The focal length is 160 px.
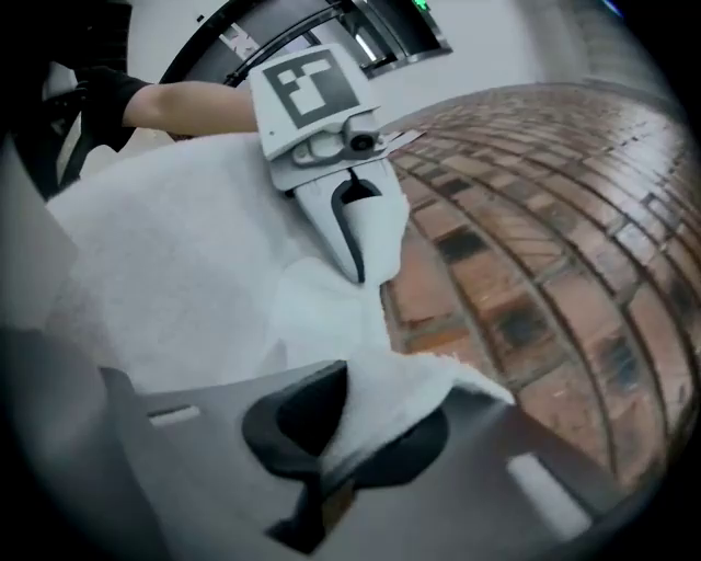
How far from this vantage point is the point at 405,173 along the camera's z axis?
34.9 centimetres

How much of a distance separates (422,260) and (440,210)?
95 mm

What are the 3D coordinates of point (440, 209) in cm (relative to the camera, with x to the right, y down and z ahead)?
(12.7, -9.6, 21.0)

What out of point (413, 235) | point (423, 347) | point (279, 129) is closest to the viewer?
point (279, 129)

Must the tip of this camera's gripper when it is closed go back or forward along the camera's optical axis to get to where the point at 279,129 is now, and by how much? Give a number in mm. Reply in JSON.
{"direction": "back", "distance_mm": 22}

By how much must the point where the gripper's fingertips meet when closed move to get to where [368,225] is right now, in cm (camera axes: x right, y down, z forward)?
(2.2, -10.0, 3.8)

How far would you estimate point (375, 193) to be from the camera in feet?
0.455

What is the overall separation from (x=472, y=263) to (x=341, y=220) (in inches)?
5.12

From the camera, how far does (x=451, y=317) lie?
122 mm

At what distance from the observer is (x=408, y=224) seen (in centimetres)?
22.9

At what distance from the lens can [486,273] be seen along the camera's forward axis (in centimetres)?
12.3

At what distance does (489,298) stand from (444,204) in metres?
0.161

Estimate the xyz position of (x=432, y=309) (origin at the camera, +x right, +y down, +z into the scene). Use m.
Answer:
(0.071, 0.028, 0.136)

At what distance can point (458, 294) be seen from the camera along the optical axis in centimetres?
13.0

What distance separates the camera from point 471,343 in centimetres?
10.2

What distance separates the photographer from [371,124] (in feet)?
0.303

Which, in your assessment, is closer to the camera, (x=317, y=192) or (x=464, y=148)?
(x=317, y=192)

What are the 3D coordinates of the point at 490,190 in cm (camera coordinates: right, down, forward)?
(19.5, -12.3, 17.7)

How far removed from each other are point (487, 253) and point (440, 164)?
0.900 ft

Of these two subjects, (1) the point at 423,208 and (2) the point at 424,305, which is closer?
(2) the point at 424,305

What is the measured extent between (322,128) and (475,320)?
0.179m

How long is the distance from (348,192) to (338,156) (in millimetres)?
35

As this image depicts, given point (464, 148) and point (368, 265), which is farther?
point (464, 148)

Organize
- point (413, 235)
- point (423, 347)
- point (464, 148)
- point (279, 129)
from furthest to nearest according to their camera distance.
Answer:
point (464, 148) > point (413, 235) > point (423, 347) > point (279, 129)

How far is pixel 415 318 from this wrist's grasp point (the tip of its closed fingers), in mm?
74

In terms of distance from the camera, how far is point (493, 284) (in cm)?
11.5

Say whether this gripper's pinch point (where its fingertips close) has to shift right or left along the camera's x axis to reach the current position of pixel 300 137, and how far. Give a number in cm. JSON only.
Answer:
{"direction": "left", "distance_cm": 2.7}
